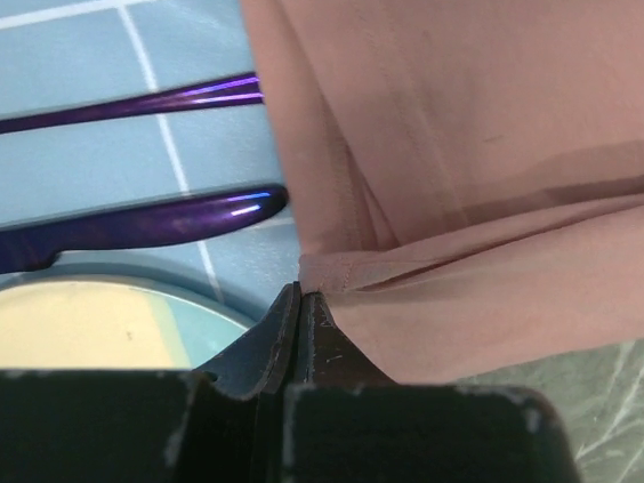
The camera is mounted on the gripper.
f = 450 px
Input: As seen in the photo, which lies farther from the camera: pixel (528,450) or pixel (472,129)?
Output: pixel (472,129)
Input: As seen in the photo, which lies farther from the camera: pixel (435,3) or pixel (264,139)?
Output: pixel (264,139)
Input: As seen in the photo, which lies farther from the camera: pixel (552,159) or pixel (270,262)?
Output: pixel (270,262)
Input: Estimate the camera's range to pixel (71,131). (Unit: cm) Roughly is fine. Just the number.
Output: 16
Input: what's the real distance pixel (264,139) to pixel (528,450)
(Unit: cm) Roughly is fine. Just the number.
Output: 14
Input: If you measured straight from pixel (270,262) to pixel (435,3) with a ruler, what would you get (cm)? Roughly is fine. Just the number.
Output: 11
